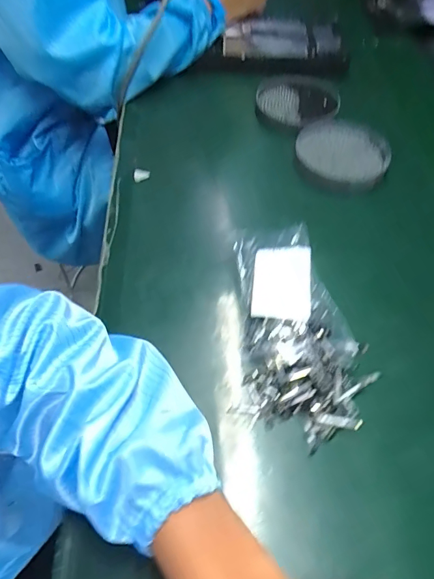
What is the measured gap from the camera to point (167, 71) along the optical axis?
0.625m

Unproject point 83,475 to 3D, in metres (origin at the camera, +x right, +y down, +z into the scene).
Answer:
(-0.073, 0.102, 0.226)

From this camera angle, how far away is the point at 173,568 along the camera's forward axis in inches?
8.30

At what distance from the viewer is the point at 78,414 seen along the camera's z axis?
24.8cm

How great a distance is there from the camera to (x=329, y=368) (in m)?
0.338

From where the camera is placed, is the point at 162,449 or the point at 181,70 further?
the point at 181,70

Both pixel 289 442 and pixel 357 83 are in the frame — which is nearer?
pixel 289 442

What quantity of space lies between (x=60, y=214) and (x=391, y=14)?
0.766 metres

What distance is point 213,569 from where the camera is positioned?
208mm

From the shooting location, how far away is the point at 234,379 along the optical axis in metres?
0.340

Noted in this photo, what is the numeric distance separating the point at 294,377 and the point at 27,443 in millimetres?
202

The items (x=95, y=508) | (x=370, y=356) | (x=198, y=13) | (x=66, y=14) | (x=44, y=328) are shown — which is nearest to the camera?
(x=95, y=508)

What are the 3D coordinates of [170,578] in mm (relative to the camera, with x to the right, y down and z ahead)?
(-24, 148, 210)

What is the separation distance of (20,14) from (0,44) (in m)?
0.090

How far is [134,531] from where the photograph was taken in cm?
22.7

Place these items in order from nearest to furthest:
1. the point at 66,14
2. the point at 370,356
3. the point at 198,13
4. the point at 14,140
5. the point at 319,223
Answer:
the point at 370,356 < the point at 319,223 < the point at 66,14 < the point at 198,13 < the point at 14,140

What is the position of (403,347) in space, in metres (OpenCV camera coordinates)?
(0.165, 0.052, 0.365)

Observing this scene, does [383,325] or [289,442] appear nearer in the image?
[289,442]

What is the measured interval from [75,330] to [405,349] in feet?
0.913

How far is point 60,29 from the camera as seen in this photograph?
54.6 centimetres

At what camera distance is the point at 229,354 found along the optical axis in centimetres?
34.9

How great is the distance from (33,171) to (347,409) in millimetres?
630

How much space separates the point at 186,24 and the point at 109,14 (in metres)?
0.109
